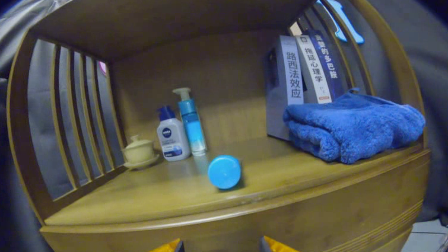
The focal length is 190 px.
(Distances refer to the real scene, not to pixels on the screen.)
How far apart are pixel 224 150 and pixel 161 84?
27.6cm

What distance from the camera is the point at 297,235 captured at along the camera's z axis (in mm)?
133

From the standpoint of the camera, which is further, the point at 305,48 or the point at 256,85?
the point at 256,85

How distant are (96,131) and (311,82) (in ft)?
1.613

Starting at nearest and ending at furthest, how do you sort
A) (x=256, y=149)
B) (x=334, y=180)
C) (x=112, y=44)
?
(x=334, y=180)
(x=256, y=149)
(x=112, y=44)

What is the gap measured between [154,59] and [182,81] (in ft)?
0.398

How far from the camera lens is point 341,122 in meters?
0.179

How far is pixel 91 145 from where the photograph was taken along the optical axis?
1.177 feet

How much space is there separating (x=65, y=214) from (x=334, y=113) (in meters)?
0.381

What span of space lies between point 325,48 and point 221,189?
0.389 m

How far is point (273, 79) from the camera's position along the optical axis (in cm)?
44.5

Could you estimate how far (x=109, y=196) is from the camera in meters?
0.229

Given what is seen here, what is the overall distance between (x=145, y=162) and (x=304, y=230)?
0.366 metres

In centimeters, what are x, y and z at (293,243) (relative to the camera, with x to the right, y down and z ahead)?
(6.4, 11.4, 13.2)

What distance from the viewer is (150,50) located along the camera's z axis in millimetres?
510

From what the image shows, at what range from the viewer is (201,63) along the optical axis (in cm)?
51.6

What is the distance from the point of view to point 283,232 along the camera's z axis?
0.133m

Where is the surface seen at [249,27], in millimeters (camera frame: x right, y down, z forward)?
(72, -342, 504)

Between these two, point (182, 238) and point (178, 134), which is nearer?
point (182, 238)

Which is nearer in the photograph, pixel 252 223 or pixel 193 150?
pixel 252 223

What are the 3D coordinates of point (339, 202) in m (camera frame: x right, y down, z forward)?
(0.105, 0.072, 0.139)

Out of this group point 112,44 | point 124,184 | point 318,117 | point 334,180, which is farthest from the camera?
point 112,44

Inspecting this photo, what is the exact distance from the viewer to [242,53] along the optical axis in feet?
1.714
